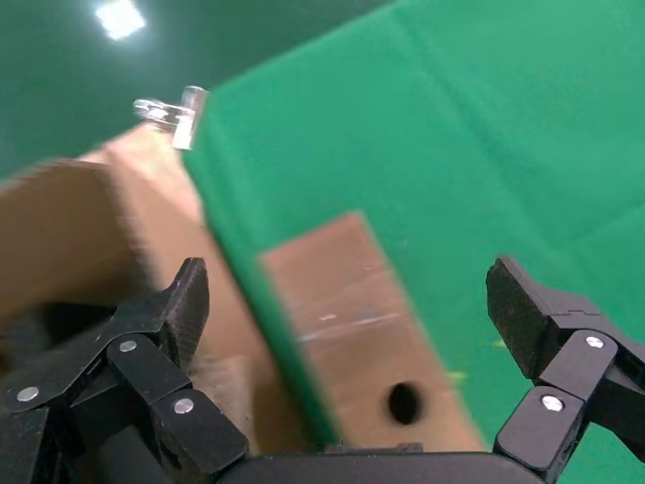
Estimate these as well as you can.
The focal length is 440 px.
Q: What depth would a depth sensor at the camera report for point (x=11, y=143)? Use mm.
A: Point (x=11, y=143) has a depth from the camera of 447 mm.
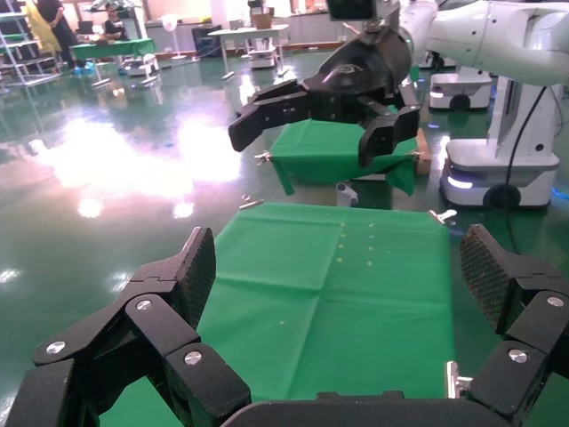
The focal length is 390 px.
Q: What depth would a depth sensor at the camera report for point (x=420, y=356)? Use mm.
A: Point (x=420, y=356) has a depth from the camera of 681 mm.
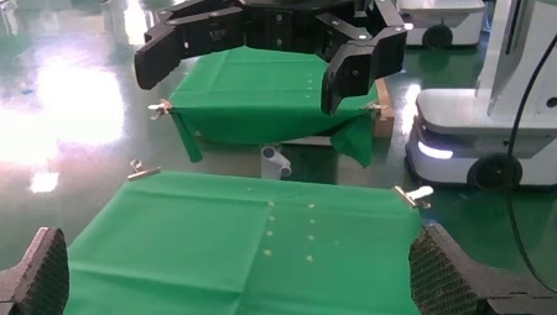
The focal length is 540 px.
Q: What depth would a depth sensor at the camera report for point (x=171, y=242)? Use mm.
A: Point (x=171, y=242) has a depth from the camera of 935 mm.
